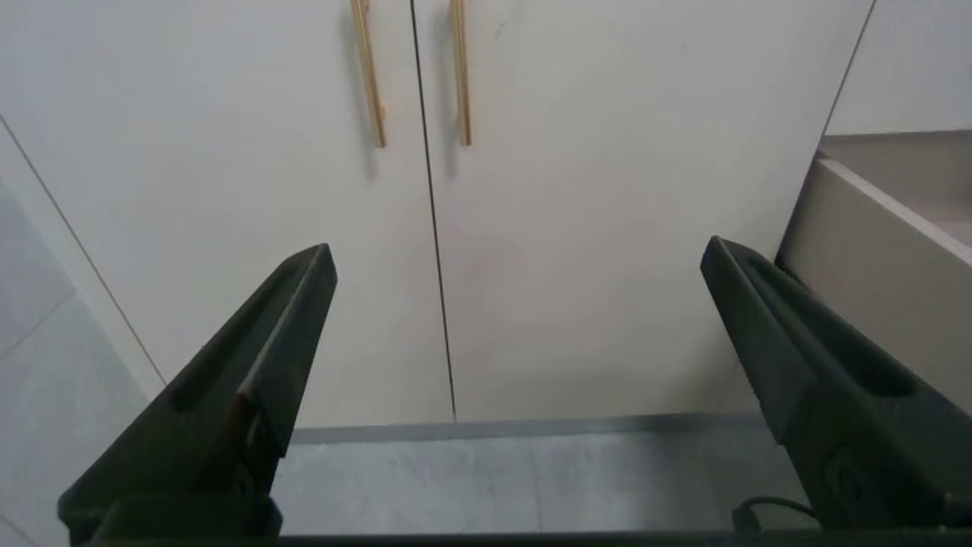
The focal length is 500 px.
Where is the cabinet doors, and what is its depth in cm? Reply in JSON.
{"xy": [576, 227], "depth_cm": 55.7}
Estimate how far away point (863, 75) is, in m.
0.47
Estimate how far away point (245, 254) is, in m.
0.56
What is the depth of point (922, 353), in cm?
43.5
